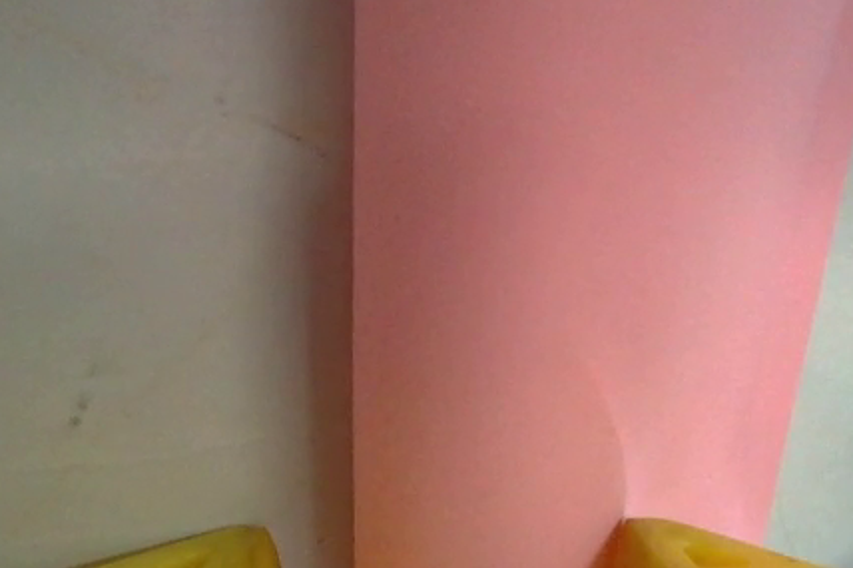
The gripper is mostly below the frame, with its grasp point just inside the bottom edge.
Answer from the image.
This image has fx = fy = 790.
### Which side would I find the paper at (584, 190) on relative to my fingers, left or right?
Right

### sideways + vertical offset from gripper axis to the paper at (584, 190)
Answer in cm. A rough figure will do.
2 centimetres right, then 4 centimetres up

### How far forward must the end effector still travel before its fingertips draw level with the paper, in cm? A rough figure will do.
3 centimetres

